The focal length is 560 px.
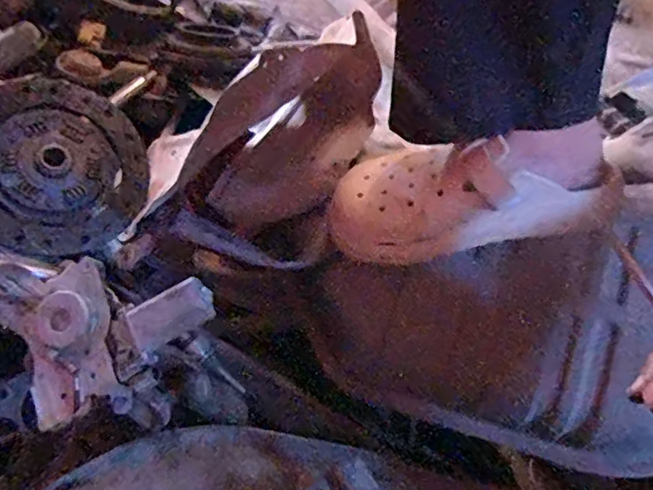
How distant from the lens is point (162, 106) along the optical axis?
0.752 meters

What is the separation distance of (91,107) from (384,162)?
324mm

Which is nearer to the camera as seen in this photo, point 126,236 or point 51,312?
point 51,312

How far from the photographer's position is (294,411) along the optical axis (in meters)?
0.545

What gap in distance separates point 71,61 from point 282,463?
550 mm

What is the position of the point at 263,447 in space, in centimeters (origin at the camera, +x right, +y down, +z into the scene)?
(-5.5, 17.6, 48.4)

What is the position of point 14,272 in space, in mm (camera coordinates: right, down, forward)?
(-279, 25, 491)

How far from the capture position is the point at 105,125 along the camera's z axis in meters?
0.590

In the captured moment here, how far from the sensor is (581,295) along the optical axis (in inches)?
19.14

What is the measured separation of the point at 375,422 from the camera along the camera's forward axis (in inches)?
20.24

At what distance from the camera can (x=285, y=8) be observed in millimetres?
1683

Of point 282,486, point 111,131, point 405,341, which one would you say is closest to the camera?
point 282,486

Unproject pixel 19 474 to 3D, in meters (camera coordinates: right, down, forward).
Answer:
(-0.298, 0.223, 0.535)

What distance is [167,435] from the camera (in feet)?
1.582

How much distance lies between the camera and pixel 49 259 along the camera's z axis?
531 millimetres

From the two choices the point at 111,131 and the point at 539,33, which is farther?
the point at 111,131

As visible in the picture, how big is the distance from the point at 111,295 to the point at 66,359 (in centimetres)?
6.3

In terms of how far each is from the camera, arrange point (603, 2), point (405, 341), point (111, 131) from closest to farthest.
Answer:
point (603, 2)
point (405, 341)
point (111, 131)

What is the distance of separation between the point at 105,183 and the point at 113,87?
0.695 ft

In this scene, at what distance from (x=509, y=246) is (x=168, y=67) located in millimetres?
510

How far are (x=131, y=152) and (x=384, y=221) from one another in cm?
30.1

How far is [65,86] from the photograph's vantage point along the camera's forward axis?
23.04 inches

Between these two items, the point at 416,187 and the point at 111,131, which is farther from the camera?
the point at 111,131
